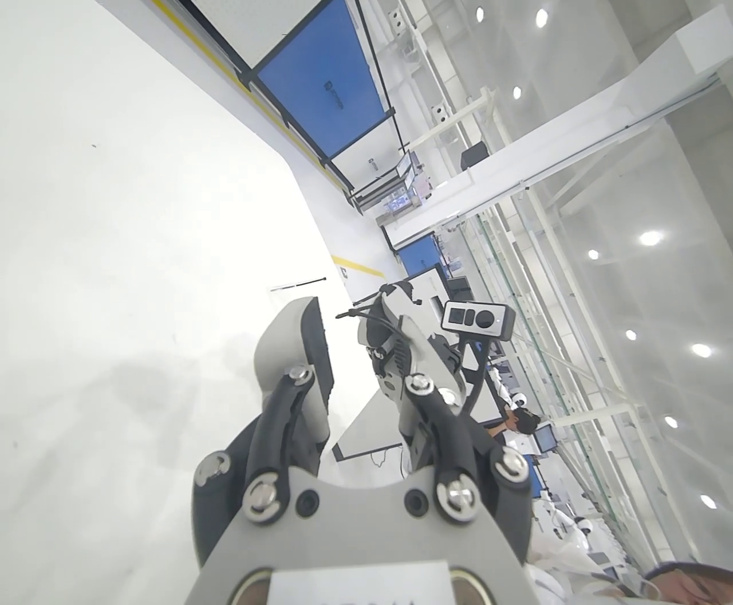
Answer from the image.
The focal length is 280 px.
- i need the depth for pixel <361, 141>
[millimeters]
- It's 2828mm away.
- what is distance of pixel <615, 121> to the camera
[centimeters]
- It's about 232.1cm away.
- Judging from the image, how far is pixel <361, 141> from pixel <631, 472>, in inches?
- 242.3in or so.
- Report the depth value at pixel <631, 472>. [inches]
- That's 153.2in.
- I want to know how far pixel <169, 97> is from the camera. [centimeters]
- Maybe 31.1cm.
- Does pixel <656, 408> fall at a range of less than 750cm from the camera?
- yes
